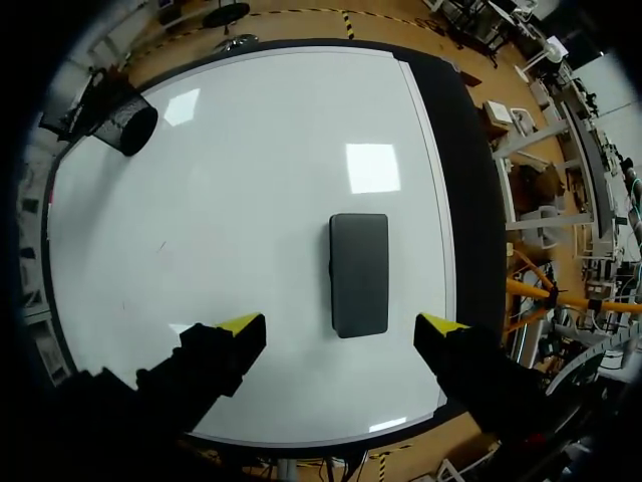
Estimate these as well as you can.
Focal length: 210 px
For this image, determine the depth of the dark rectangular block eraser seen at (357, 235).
around 17.7 cm
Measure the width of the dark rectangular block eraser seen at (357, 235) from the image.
around 5.1 cm
